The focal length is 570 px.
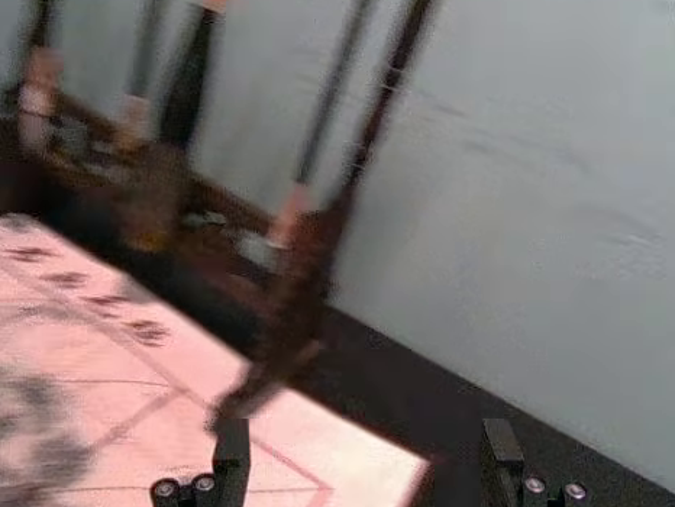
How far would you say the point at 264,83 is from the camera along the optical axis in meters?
0.44

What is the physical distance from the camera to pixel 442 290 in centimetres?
42.9

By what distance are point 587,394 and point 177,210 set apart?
30.8cm

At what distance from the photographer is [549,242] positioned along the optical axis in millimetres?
390

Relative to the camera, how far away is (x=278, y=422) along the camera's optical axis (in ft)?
1.10

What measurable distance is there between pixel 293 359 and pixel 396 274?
0.419 feet

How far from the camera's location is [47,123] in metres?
0.39

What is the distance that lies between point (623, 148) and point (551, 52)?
7.6cm

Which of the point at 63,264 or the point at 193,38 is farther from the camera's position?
the point at 63,264

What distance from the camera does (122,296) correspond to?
1.259 feet

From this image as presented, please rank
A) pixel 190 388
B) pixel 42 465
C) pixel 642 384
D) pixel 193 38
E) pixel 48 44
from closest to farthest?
1. pixel 42 465
2. pixel 193 38
3. pixel 190 388
4. pixel 48 44
5. pixel 642 384

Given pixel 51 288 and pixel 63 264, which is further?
pixel 63 264

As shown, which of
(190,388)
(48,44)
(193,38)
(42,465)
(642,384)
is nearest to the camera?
(42,465)

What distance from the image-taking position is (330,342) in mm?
420

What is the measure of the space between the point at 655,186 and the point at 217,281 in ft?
0.91

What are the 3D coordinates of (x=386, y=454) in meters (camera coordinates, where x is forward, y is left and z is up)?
(0.340, -0.029, -0.120)

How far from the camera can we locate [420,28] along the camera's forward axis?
256 mm

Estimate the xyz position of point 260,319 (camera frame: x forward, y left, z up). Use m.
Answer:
(0.414, 0.056, -0.048)

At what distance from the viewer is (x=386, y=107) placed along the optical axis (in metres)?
0.27

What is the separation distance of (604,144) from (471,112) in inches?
3.45

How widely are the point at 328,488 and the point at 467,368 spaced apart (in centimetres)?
17.2

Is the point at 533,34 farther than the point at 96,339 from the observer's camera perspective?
Yes

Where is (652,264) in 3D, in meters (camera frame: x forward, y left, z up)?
(0.367, -0.204, -0.007)
